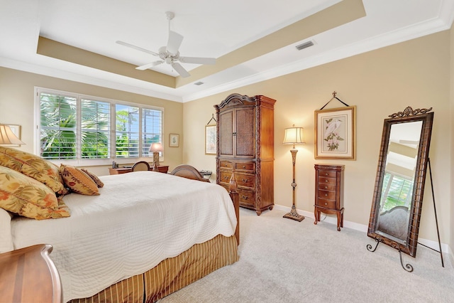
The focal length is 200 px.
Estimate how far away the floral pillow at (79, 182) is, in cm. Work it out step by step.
Endpoints: (59, 167), (99, 194)
True size: about 43.1 cm
Apparent size = sqrt((99 - 59)^2 + (194 - 167)^2) = 48 px
Depth = focal length * true size / apparent size = 200 * 43.1 / 48 = 179.6 cm
